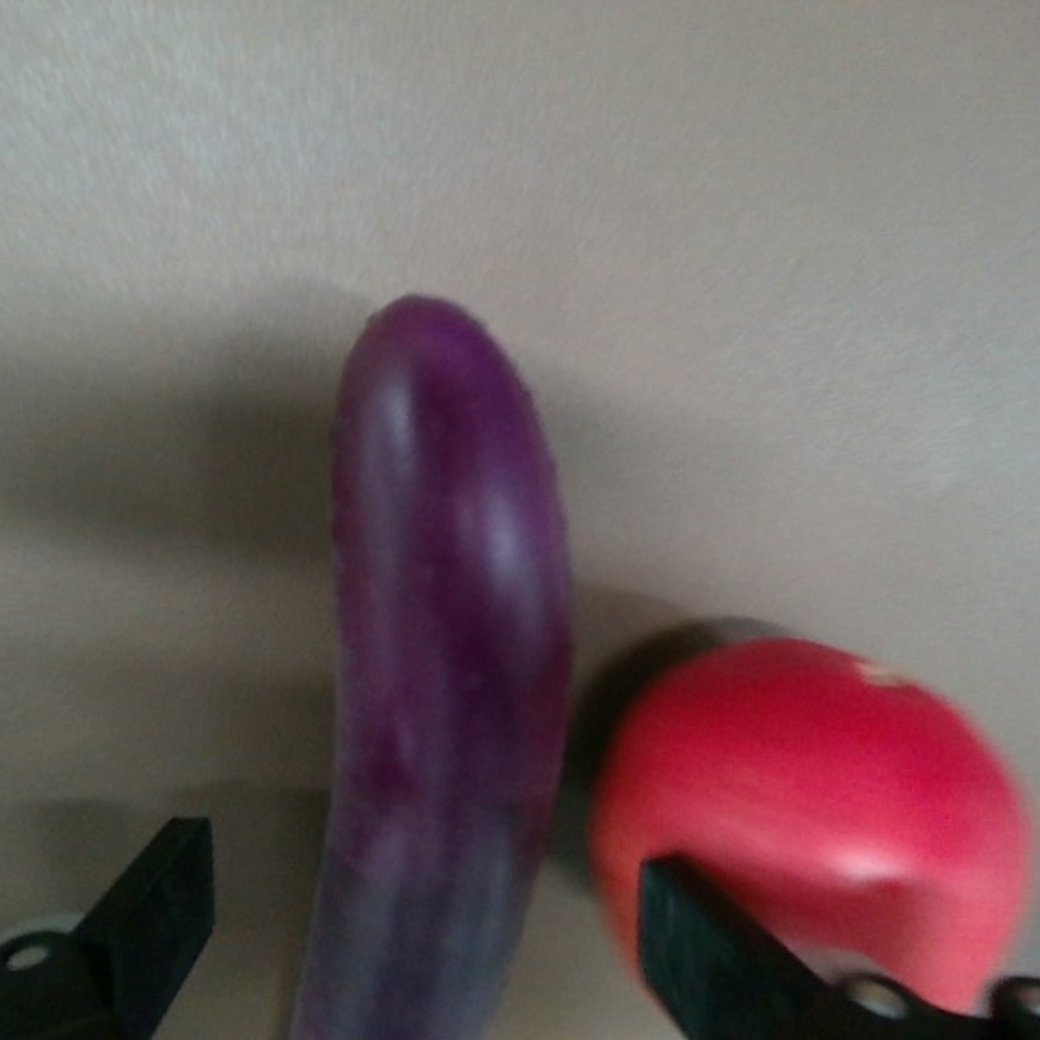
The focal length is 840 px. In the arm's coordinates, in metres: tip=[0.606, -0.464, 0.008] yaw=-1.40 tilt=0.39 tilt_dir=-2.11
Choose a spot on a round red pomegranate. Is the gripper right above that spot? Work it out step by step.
Round red pomegranate: at (807, 802)
Going straight down, the gripper lands at: (435, 846)
Gap right in the image: about 0.051 m
Gap up in the image: about 0.027 m
Image right, in the arm's axes = (cos(yaw), sin(yaw)) = (cos(-1.40), sin(-1.40)) = (0.170, -0.985)
Image up, in the arm's axes = (-sin(yaw), cos(yaw)) = (0.985, 0.170)
Move = gap right * image right + gap up * image up = 0.051 * (0.170, -0.985) + 0.027 * (0.985, 0.170) = (0.035, -0.046) m
Target = tip + move = (0.606, -0.464) + (0.035, -0.046) = (0.641, -0.510) m
Distance to move = sqrt(0.035^2 + (-0.046)^2) = 0.058 m
Lined up (within 0.02 m)? 0.058 >= 0.02, so no
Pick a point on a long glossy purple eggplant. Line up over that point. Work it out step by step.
Long glossy purple eggplant: at (436, 737)
Going straight down, the gripper lands at: (435, 846)
Gap right in the image: about -0.005 m
Gap up in the image: about 0.041 m
Image right, in the arm's axes = (cos(yaw), sin(yaw)) = (cos(-1.40), sin(-1.40)) = (0.170, -0.985)
Image up, in the arm's axes = (-sin(yaw), cos(yaw)) = (0.985, 0.170)
Move = gap right * image right + gap up * image up = -0.005 * (0.170, -0.985) + 0.041 * (0.985, 0.170) = (0.040, 0.012) m
Target = tip + move = (0.606, -0.464) + (0.040, 0.012) = (0.646, -0.452) m
Distance to move = sqrt(0.040^2 + 0.012^2) = 0.042 m
Already lined up (within 0.02 m)? 0.042 >= 0.02, so no
